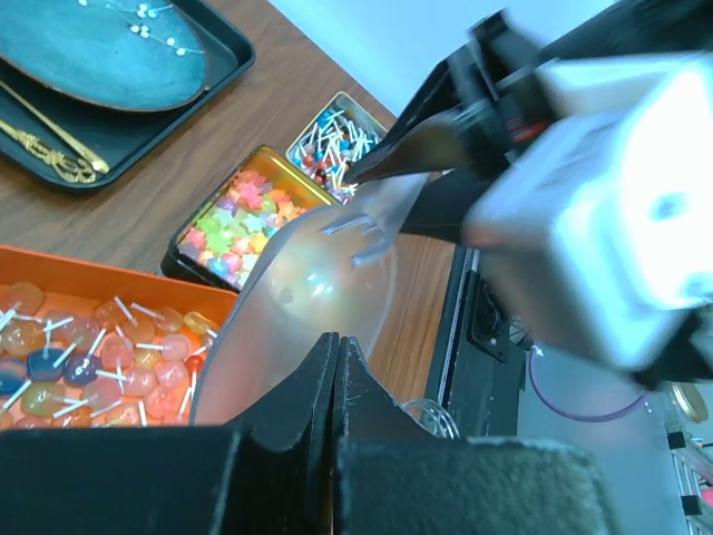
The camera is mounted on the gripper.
Query: how far the surface at 445,120 from the surface at 583,280
Answer in millimetres.
Result: 78 mm
Query: The surface at 357,230 is how far from the camera? Answer in millimetres.
Result: 205 mm
Query: Quick one: depth of the surface at 466,328? Answer in millimetres.
Result: 586 mm
Query: How far is the surface at 583,280 from where the picture was taken? Answer in millimetres.
Result: 76 mm
